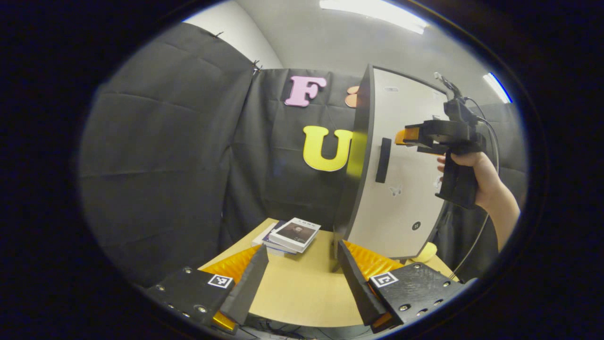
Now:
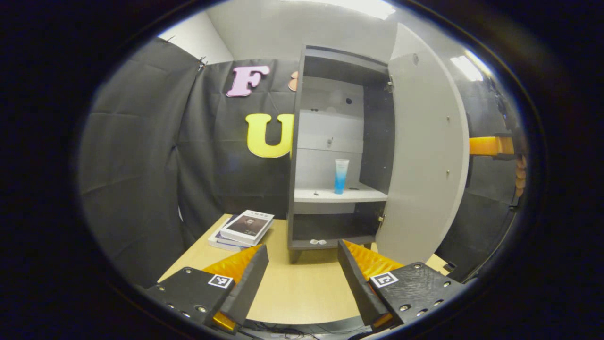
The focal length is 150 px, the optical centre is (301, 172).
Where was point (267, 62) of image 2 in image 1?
[323, 74]
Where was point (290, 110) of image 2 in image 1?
[347, 127]
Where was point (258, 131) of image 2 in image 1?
[315, 144]
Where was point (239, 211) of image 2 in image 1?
[287, 218]
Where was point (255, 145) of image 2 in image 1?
[311, 157]
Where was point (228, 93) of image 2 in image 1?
[286, 101]
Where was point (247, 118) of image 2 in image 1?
[305, 129]
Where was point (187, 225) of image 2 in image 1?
[227, 225]
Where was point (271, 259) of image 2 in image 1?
[312, 267]
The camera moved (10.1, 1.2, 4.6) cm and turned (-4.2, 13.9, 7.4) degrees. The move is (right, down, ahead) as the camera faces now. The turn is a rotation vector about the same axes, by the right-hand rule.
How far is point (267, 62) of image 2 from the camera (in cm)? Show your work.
In image 1: (323, 74)
Lens distortion: too large to triangulate
Estimated depth ≈ 88.5 cm
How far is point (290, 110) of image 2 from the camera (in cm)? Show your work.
In image 1: (347, 127)
Lens distortion: too large to triangulate
Estimated depth ≈ 93.1 cm
